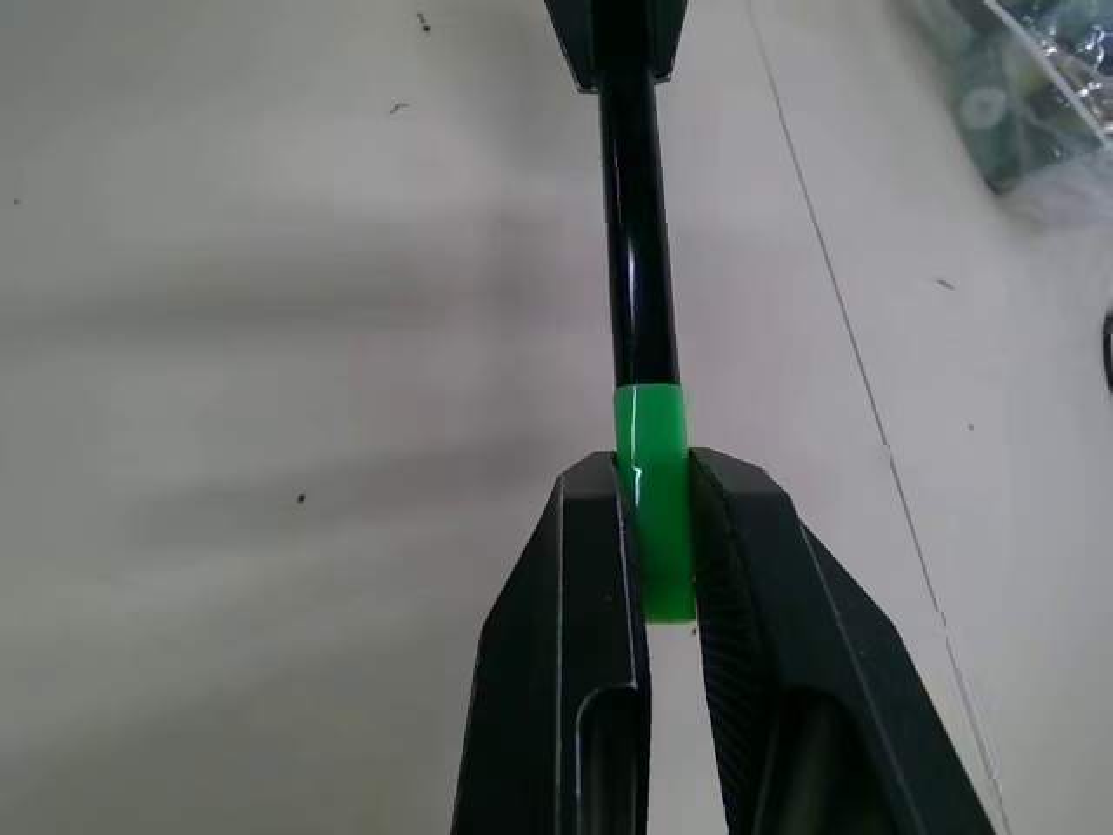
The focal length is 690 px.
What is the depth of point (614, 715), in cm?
6.0
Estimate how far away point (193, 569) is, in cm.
14.8
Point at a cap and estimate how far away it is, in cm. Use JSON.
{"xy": [654, 454], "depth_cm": 9.7}
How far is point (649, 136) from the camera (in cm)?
11.6
